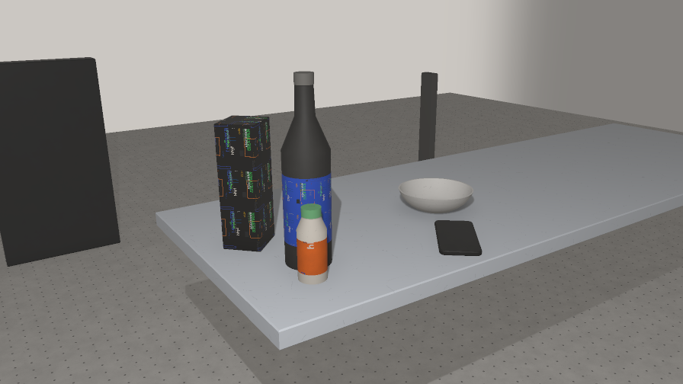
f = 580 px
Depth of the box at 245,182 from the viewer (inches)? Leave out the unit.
36.8
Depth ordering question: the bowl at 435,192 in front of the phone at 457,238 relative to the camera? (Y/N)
N
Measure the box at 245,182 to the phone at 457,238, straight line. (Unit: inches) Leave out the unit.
14.8
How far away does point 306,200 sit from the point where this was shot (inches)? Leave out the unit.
34.0
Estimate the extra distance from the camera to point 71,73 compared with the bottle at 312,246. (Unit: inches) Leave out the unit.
62.1
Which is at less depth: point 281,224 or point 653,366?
point 281,224
